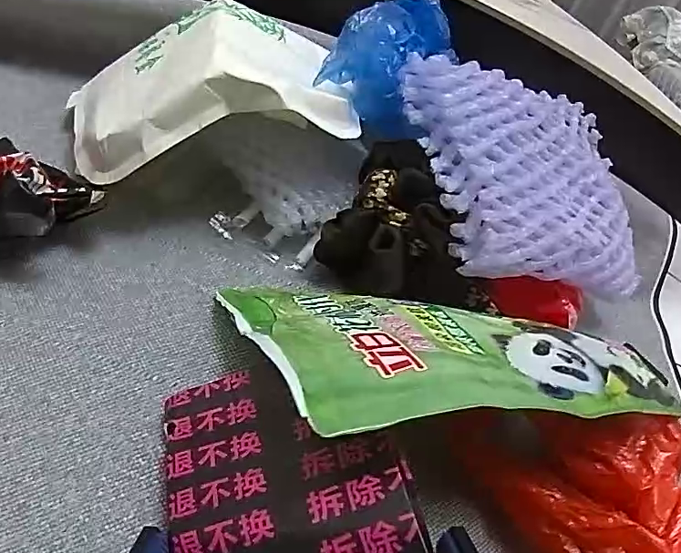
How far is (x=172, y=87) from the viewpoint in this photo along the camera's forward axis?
177mm

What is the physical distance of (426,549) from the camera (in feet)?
0.332

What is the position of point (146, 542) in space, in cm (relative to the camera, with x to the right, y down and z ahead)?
(-3.9, 5.3, 9.9)

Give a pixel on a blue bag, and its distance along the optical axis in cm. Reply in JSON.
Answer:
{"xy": [389, 49], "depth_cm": 19.7}

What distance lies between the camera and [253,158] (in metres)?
0.208

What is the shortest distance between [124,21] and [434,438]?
252 millimetres

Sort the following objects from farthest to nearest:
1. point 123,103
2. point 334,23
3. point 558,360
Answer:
point 334,23 → point 123,103 → point 558,360

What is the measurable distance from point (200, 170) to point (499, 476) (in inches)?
6.34

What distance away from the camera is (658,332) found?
280 millimetres

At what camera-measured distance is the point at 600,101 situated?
0.282 m

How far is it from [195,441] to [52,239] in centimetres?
9.4

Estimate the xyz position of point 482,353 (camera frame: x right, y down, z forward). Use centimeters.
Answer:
(3.5, 1.8, 13.3)

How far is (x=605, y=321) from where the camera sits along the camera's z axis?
0.868 feet

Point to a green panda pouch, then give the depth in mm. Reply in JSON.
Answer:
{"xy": [453, 368], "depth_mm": 125}

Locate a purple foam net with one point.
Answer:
(526, 186)

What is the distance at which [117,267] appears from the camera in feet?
0.574

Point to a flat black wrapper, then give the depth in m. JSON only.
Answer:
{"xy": [298, 532], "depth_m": 0.107}

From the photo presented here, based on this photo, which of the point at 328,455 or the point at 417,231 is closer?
the point at 328,455

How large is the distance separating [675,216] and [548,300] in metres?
0.164

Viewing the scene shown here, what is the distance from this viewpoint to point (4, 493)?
10.9cm

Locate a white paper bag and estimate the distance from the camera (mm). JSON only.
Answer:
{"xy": [198, 95], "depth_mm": 173}

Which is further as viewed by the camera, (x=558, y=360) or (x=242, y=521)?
(x=558, y=360)
